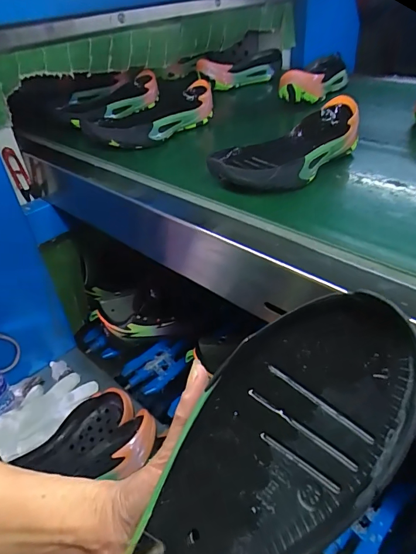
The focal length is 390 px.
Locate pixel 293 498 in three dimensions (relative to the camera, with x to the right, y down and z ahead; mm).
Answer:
(44, 113, 201)

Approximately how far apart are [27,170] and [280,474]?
0.611 meters

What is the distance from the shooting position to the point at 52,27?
1.964 feet

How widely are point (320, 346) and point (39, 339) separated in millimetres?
663

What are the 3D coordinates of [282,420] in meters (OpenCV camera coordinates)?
(0.041, 0.079, 0.217)

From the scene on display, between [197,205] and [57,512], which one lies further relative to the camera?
[197,205]

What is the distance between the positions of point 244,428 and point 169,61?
752 mm

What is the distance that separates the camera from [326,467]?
0.199 meters

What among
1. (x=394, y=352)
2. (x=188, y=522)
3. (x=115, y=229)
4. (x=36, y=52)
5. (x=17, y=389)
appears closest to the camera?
(x=394, y=352)

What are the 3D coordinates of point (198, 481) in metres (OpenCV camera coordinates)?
(-0.005, 0.114, 0.220)

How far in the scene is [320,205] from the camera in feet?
1.690

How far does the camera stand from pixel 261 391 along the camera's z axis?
0.225 m

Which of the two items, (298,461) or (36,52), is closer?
(298,461)

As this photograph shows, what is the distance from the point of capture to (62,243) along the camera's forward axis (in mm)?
748

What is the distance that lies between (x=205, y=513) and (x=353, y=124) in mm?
483

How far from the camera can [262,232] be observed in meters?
0.392

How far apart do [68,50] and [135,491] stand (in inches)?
25.33

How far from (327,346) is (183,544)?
0.431ft

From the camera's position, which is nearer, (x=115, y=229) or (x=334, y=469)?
(x=334, y=469)

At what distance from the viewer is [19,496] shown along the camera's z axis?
0.828ft

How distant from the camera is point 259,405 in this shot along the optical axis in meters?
0.224

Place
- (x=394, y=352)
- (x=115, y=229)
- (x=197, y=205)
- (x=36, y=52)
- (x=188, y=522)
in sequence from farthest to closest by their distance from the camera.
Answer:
(x=36, y=52), (x=115, y=229), (x=197, y=205), (x=188, y=522), (x=394, y=352)

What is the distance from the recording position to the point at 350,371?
0.204 m
